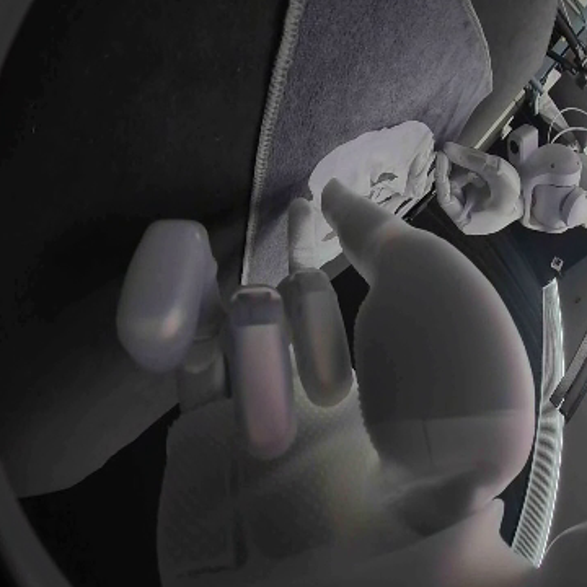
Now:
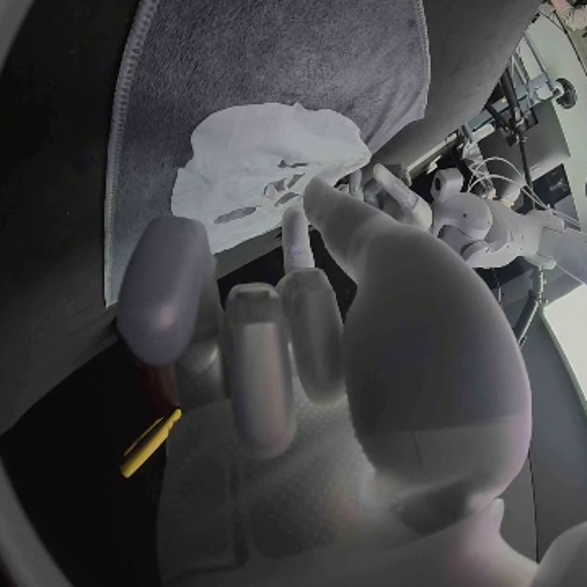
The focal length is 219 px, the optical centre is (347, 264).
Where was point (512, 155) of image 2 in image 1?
[586, 98]
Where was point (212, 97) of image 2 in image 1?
[323, 144]
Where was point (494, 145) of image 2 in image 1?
[566, 91]
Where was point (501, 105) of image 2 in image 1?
[562, 45]
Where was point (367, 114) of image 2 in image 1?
[440, 111]
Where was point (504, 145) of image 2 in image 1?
[575, 89]
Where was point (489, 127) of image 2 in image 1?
[556, 73]
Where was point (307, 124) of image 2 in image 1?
[391, 140]
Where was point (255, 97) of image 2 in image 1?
[354, 134]
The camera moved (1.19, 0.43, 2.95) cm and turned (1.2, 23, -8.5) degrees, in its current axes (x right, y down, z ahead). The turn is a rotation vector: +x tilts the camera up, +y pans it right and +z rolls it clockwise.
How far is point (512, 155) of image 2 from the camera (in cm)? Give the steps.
In image 1: (586, 98)
Lens distortion: too large to triangulate
Depth by eye ≈ 97.4 cm
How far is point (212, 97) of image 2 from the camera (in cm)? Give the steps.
In image 1: (323, 144)
Lens distortion: too large to triangulate
Depth by eye ≈ 8.2 cm
